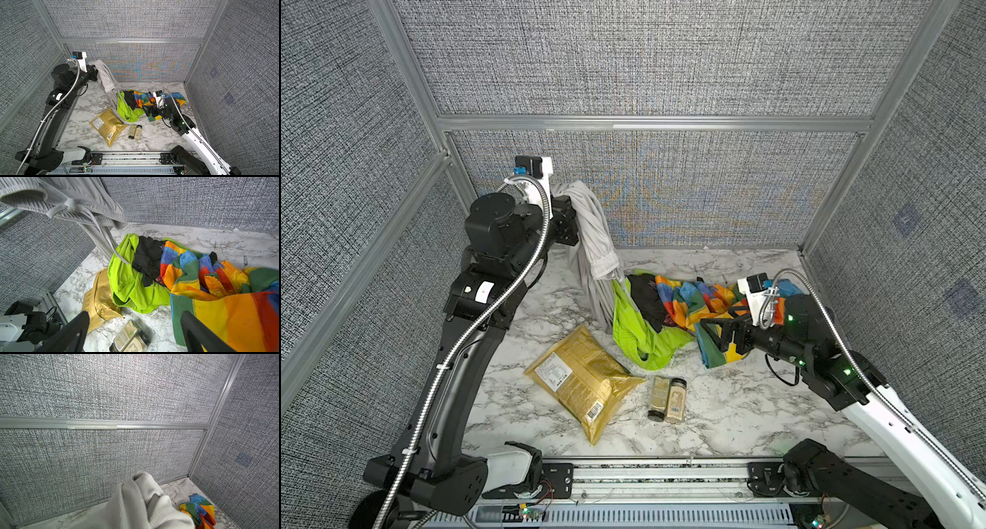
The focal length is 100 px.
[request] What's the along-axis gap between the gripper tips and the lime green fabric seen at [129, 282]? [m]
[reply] 0.149
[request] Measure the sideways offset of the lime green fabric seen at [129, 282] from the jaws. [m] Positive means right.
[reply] -0.014
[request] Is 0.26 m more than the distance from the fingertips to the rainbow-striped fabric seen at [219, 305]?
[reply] yes
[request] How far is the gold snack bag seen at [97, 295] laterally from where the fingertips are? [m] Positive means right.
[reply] -0.147
